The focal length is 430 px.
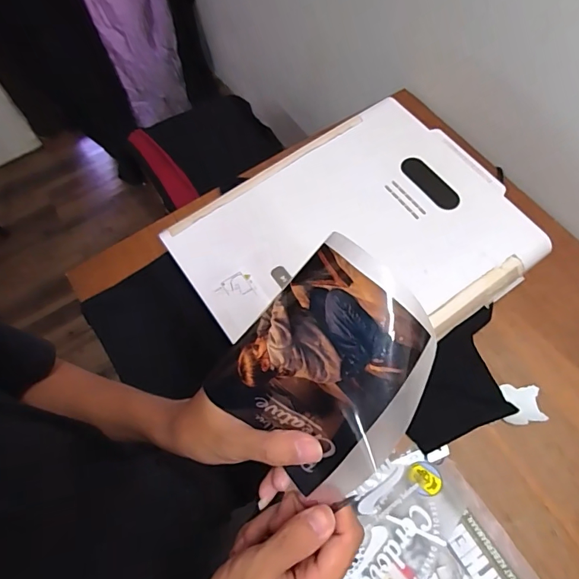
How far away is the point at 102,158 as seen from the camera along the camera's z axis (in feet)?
6.361

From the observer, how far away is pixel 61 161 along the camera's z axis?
1944 millimetres

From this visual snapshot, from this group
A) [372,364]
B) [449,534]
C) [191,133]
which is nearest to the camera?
[372,364]

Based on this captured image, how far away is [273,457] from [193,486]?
144 millimetres

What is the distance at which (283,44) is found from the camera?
66.66 inches

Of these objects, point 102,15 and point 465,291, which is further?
point 102,15

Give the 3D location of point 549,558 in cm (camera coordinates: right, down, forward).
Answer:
(40.4, 41.7, 65.4)

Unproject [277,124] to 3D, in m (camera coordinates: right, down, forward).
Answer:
(-0.059, -0.810, 2.114)

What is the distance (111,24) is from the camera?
66.95 inches

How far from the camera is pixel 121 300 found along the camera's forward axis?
817 mm

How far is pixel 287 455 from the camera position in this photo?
0.254 m

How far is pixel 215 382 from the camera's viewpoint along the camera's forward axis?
0.987ft

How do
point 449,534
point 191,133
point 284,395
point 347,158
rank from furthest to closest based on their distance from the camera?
point 191,133, point 347,158, point 449,534, point 284,395

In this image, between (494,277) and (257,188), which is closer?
(494,277)

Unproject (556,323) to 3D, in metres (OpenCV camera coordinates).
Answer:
(0.508, 0.064, 0.809)

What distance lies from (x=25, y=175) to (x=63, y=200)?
0.737 ft

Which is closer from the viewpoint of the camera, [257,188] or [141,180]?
[257,188]

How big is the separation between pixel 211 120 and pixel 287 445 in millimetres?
1279

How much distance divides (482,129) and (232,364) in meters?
0.951

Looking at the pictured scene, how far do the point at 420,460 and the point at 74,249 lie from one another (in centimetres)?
163.2

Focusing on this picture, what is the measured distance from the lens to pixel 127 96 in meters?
1.935

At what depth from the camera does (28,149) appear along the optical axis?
1.915 m
